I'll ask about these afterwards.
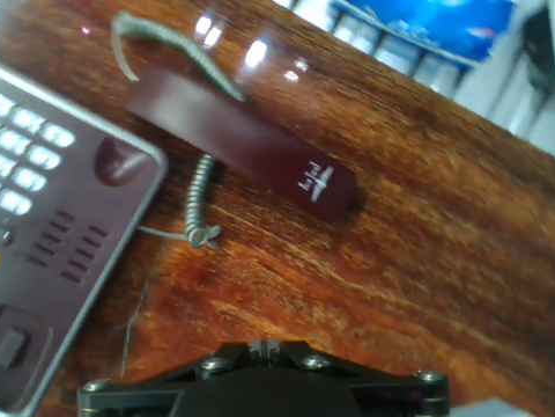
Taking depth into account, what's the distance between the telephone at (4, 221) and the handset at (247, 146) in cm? That's roughly 17 cm.
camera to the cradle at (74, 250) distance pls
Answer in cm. Maybe 36 cm.
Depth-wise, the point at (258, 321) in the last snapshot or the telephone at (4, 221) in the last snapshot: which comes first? Looks like the telephone at (4, 221) in the last snapshot.
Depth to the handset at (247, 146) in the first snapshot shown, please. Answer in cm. About 39 cm from the camera.
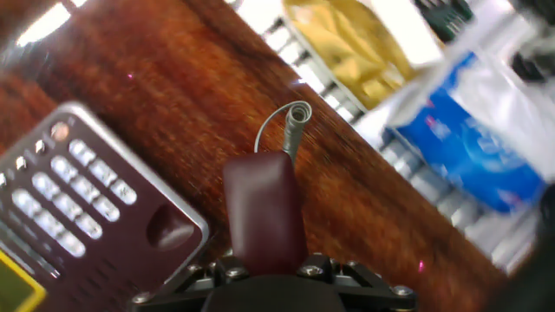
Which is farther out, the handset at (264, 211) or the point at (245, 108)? The point at (245, 108) lies farther out.
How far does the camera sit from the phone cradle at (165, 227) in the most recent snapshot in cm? It's roughly 32 cm from the lens.
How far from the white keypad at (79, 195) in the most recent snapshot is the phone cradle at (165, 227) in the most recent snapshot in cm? That's roughly 7 cm.
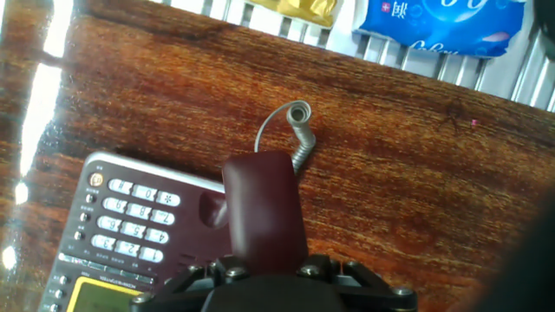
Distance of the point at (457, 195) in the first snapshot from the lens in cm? About 45 cm from the camera.
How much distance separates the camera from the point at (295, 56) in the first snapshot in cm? Looks like 43 cm.
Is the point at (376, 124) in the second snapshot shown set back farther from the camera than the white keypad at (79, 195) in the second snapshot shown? yes
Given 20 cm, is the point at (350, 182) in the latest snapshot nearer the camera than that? no
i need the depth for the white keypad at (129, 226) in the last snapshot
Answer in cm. It's about 37 cm away.
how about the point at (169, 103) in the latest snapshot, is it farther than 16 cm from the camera yes
